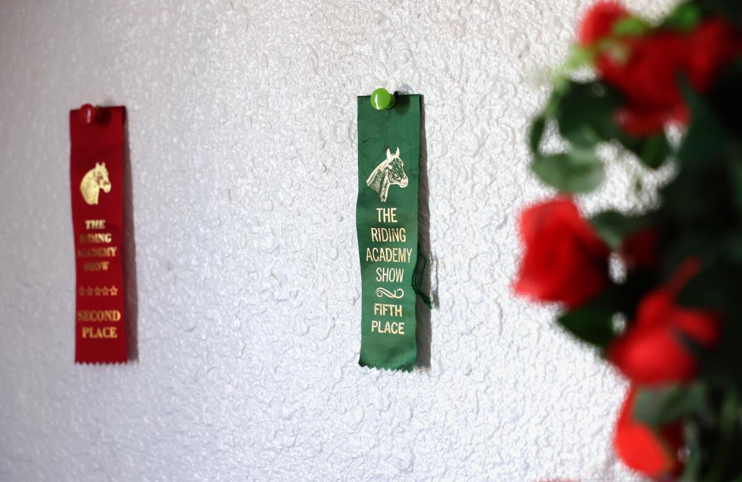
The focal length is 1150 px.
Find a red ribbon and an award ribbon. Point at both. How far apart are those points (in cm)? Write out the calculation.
Red ribbon: at (99, 232), depth ~ 102.3 cm
Award ribbon: at (387, 230), depth ~ 86.2 cm
Gap in the image plane ~ 25.4 cm
Depth gap = 102.3 - 86.2 = 16.1 cm
Straight-line distance = sqrt(gap in the image plane**2 + depth gap**2) = sqrt(25.4**2 + 16.1**2) = 30.1 cm
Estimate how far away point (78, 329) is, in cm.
103.7
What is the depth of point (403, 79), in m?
0.852
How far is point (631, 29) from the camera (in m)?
0.494
